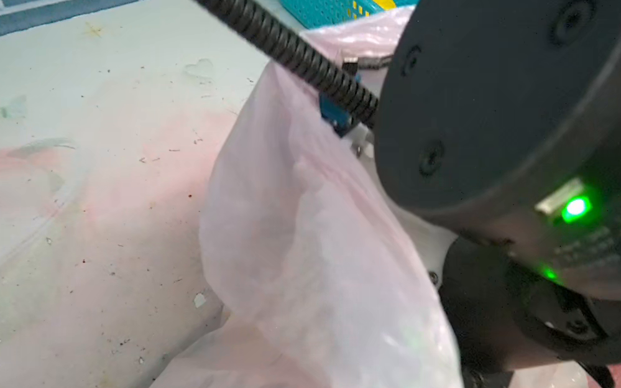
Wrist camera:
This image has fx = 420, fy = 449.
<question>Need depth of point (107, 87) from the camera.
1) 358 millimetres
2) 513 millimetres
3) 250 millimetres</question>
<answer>2)</answer>
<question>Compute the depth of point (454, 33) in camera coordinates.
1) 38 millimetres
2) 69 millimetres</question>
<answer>2)</answer>
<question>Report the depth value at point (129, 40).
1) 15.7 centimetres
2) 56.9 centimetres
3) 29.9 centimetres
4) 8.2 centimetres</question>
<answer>2)</answer>
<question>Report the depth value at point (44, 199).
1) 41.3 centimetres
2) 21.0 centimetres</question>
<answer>1)</answer>
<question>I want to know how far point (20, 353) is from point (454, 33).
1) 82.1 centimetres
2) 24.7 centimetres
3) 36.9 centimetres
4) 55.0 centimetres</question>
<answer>3)</answer>
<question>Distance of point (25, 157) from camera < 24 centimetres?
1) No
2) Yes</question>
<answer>1)</answer>
